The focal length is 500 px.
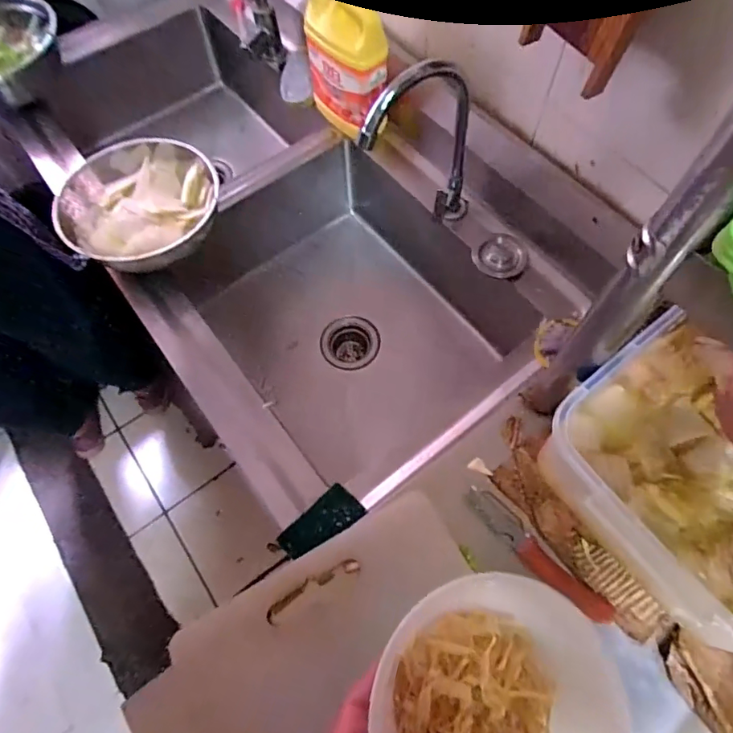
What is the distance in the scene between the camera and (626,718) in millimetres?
326

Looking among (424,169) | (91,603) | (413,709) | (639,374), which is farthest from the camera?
(91,603)

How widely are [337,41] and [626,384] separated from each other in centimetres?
65.3

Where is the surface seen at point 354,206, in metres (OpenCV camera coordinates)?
(-0.024, -0.342, 1.047)

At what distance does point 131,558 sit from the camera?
139.3cm

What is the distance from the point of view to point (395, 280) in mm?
986

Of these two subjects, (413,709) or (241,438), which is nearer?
(413,709)

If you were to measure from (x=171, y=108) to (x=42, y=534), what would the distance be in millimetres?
1309

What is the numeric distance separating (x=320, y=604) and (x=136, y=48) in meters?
1.240

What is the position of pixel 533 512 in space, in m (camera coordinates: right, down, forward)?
(0.172, 0.150, 0.513)

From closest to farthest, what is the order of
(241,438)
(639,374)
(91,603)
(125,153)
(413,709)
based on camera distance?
(413,709) → (639,374) → (241,438) → (125,153) → (91,603)

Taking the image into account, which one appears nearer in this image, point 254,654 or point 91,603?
point 254,654

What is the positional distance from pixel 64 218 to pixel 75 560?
40.30 inches

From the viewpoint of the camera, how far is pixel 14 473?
1472 millimetres

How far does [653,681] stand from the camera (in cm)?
45.2

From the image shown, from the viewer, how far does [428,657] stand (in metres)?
0.374

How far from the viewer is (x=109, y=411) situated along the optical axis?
1.516 metres

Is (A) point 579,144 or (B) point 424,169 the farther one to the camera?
(B) point 424,169

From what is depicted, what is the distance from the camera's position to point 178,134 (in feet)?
4.104

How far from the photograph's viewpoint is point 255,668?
1.536 ft

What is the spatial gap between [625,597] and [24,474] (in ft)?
5.377

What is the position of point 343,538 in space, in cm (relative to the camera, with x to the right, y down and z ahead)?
(-2.3, 17.2, 50.3)

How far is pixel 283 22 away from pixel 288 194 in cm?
35.1
